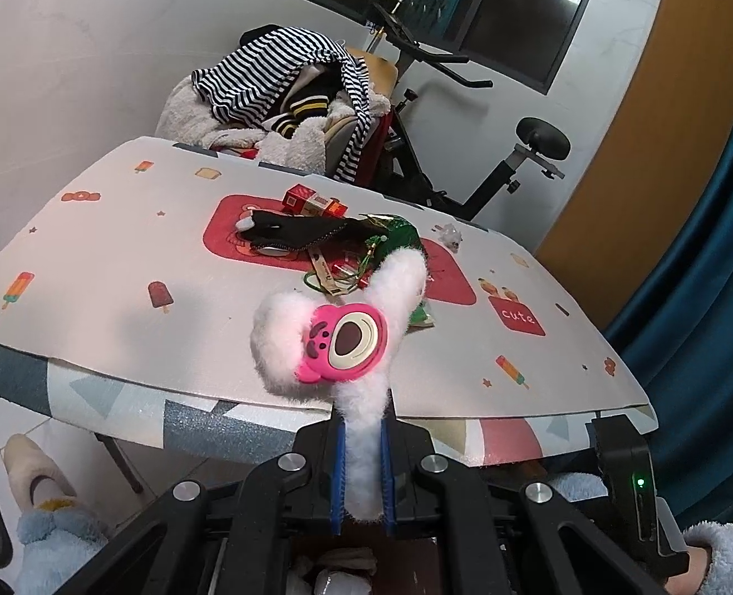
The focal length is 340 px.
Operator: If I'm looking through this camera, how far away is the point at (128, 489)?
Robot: 48 centimetres
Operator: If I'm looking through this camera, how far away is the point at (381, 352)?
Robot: 12 centimetres
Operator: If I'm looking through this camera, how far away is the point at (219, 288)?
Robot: 31 centimetres
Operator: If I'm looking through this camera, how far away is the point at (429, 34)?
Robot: 141 centimetres
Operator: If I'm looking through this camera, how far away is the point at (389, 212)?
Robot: 63 centimetres
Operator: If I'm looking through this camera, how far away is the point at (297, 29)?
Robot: 79 centimetres
